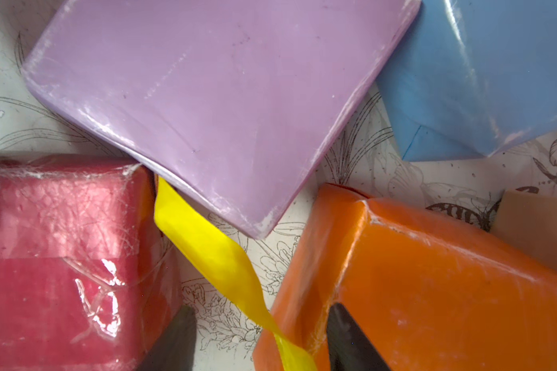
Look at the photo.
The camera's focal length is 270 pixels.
Q: What does the arm have to do, in the gripper's frame, to bring its fingertips to the yellow ribbon near (216,254), in centimeters?
A: 2.1 centimeters to the left / 0.4 centimeters up / 2.7 centimeters forward
